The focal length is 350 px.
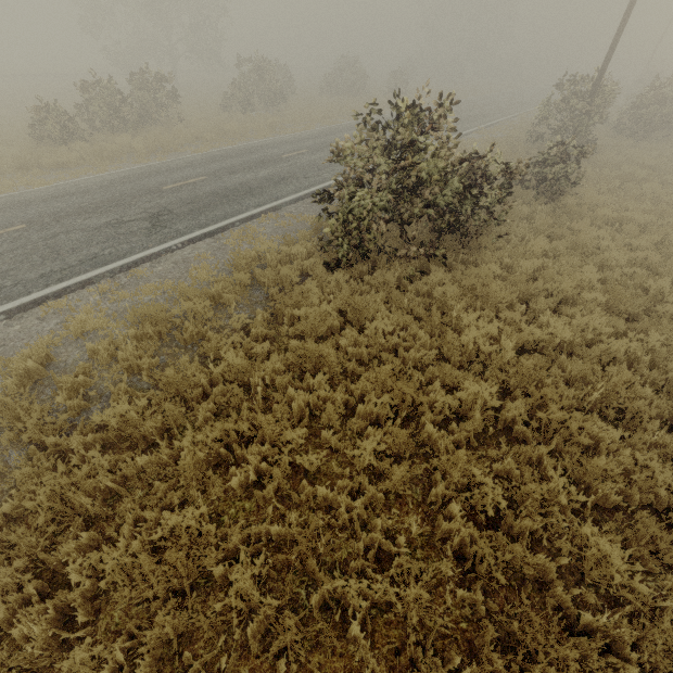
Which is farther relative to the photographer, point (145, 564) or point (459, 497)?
point (459, 497)

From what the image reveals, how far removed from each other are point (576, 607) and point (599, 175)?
53.6 ft

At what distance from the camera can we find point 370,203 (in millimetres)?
6970

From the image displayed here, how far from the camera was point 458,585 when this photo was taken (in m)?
3.72

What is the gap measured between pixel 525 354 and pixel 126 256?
903 cm

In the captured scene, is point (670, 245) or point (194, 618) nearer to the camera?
point (194, 618)

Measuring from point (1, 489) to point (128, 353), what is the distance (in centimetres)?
224

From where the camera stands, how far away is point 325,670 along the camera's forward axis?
10.5 feet

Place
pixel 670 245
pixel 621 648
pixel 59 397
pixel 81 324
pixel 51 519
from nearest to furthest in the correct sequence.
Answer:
pixel 621 648 → pixel 51 519 → pixel 59 397 → pixel 81 324 → pixel 670 245

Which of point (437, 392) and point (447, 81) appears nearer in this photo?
point (437, 392)

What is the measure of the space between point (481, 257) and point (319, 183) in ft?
23.6

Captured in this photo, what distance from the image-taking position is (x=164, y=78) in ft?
62.5

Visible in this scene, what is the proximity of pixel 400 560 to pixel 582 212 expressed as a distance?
12152mm

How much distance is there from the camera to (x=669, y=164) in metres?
16.6

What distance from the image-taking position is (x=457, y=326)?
270 inches

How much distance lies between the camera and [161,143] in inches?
650

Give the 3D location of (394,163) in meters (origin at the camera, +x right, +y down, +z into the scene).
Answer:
(1.29, -3.84, 7.71)

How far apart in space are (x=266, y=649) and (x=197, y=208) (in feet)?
35.1

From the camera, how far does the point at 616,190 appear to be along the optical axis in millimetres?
13236

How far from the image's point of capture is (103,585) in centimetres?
329

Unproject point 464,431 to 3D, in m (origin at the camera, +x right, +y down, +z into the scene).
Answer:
(1.72, 1.28, 4.69)

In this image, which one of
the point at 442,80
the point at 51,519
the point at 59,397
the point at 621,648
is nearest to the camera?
the point at 621,648

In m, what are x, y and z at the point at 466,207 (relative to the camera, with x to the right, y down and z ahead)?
(3.12, -3.09, 8.34)
